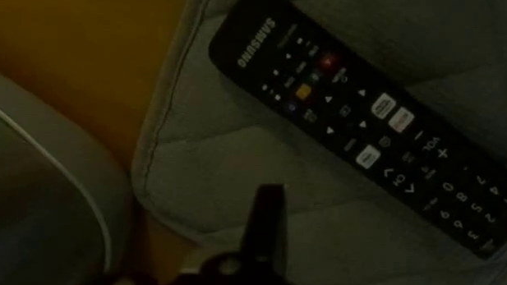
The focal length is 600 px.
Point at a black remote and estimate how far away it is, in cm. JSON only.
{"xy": [277, 52], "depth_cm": 26.0}
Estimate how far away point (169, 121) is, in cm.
30.5
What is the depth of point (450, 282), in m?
0.325
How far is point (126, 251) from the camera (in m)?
0.350
